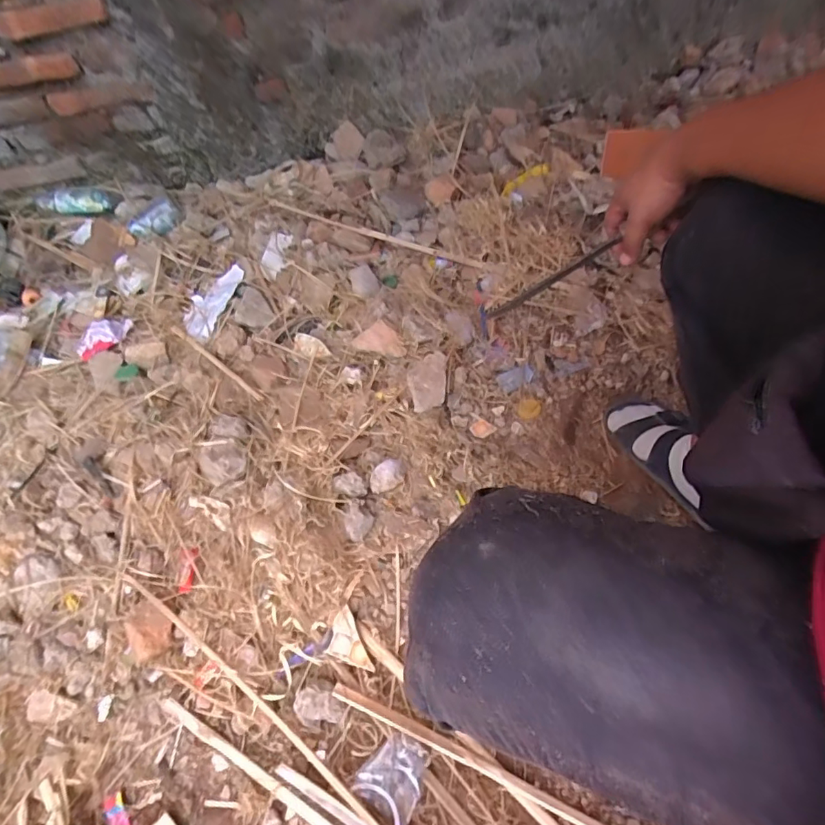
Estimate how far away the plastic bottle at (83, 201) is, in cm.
116.5
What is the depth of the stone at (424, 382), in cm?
84.6
